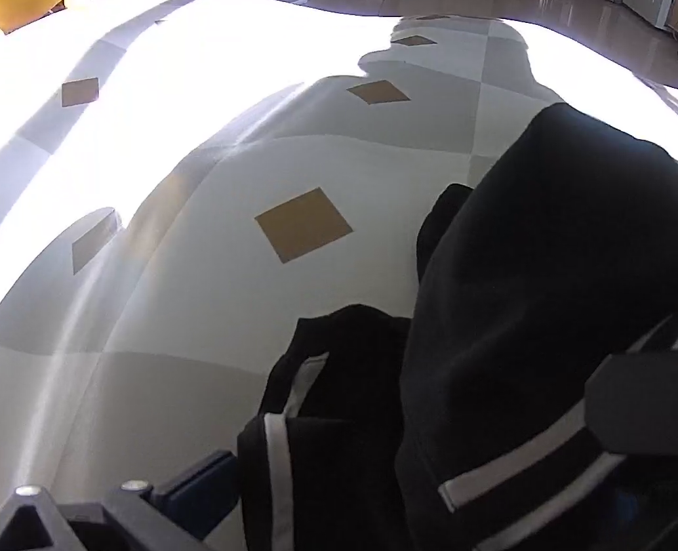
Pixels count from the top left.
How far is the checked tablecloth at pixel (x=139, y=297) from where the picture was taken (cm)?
25.0cm
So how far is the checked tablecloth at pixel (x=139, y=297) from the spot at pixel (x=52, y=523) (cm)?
18.9cm
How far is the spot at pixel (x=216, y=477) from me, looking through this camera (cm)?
11.8cm
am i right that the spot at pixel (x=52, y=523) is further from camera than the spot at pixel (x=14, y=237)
no
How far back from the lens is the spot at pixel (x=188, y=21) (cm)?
60.0cm
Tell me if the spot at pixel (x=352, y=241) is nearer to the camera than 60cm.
yes
